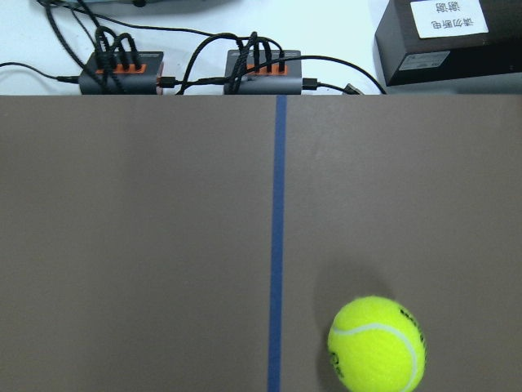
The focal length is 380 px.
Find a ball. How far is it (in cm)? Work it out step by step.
Pixel: (376, 338)
Edge pixels: (328, 344), (425, 344)
Apparent size = 425 - 328 = 97 px
Real size ≈ 6.4 cm
Distance from the camera = focal length · real size / apparent size = 380 · 6.4 / 97 = 25.1 cm
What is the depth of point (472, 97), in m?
0.357
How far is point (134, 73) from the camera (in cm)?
41.2
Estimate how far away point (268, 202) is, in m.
0.331
